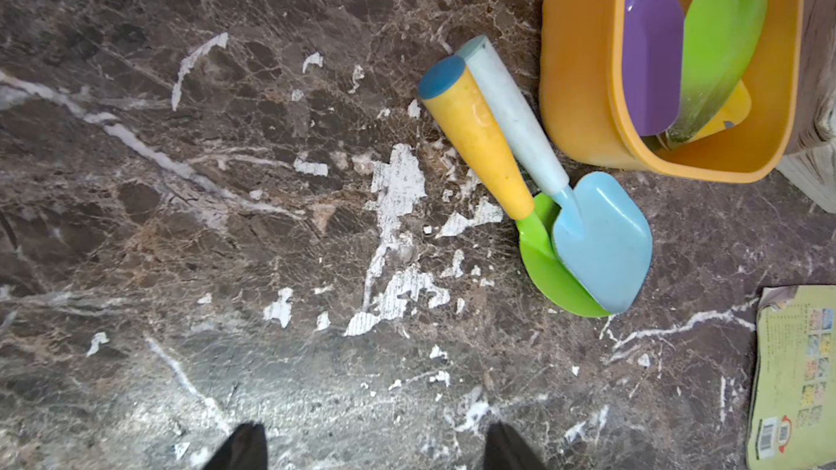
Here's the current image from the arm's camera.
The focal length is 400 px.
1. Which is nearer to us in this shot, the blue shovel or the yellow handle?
The yellow handle
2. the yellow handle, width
Roughly 2.2 cm
